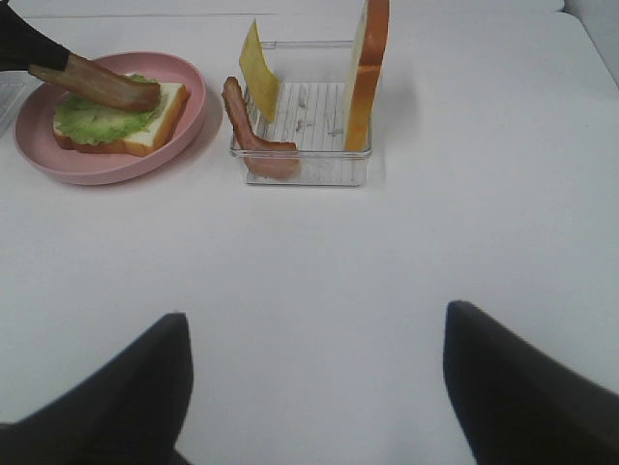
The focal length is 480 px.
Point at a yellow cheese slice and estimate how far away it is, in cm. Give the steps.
Position in the image: (263, 82)
Edges: (245, 38), (275, 116)
Size in the image = √((275 - 245)² + (116 - 38)²) = 84 px
Real size ≈ 9.0 cm
Distance from the camera = focal length × real size / size in the image = 480 × 9.0 / 84 = 51.4 cm
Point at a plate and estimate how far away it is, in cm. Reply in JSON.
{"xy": [72, 167], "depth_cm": 50.3}
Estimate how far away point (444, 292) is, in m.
0.393
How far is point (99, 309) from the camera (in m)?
0.401
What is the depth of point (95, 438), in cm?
7.0
